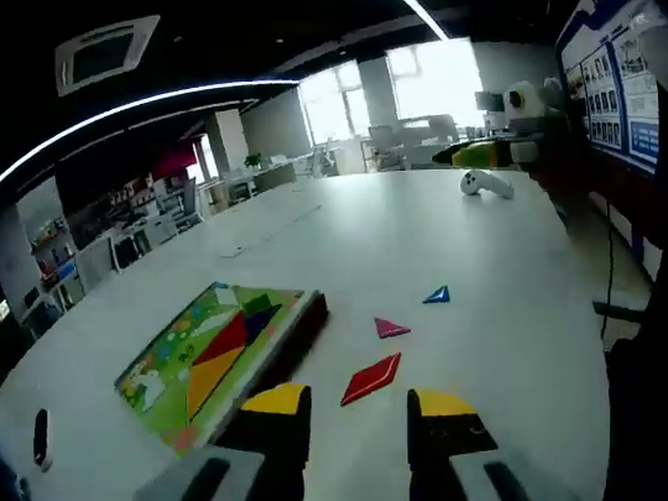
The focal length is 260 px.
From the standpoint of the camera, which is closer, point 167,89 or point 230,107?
point 167,89

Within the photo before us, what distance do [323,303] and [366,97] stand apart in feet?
15.580

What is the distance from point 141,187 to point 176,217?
2.941 meters

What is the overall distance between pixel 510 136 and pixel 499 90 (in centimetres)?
437.3

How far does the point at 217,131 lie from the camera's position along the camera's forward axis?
4.993 meters

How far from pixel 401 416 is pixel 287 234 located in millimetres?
455

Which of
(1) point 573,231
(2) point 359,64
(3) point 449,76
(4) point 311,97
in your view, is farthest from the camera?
(4) point 311,97

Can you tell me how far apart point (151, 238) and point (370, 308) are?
3115mm

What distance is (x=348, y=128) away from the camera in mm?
4540

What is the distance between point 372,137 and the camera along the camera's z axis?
2.582 meters

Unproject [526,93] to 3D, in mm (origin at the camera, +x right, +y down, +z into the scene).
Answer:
(217, -192, 201)

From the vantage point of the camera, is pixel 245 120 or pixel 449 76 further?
pixel 245 120

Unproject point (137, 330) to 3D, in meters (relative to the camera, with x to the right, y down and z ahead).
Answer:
(-0.323, 0.121, 0.322)

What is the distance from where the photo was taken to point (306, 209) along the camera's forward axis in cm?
71.3

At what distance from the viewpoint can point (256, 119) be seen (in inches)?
205.36

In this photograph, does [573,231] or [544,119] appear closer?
[544,119]

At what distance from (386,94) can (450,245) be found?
4.522 m

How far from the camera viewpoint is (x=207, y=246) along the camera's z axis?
0.629m

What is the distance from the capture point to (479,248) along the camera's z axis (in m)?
0.322

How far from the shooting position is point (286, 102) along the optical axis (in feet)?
15.591

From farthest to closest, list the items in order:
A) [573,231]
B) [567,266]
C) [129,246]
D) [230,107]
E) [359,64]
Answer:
[230,107] > [359,64] > [129,246] > [573,231] > [567,266]

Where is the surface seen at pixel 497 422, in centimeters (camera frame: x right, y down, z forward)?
(10.5, 11.0, 11.7)

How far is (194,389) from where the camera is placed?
0.176 metres
